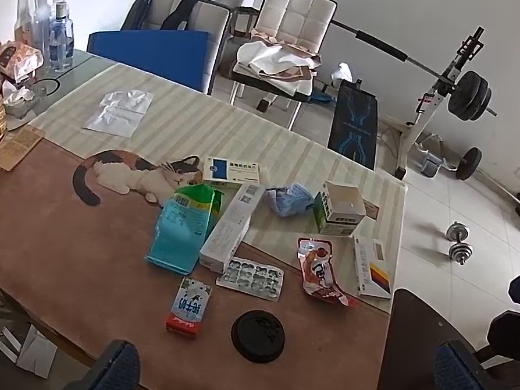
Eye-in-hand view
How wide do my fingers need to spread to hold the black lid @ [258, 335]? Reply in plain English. The breadth of the black lid @ [258, 335] is about 8.4 cm.
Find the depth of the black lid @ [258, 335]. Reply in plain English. The distance from the camera to the black lid @ [258, 335] is 54.6 cm.
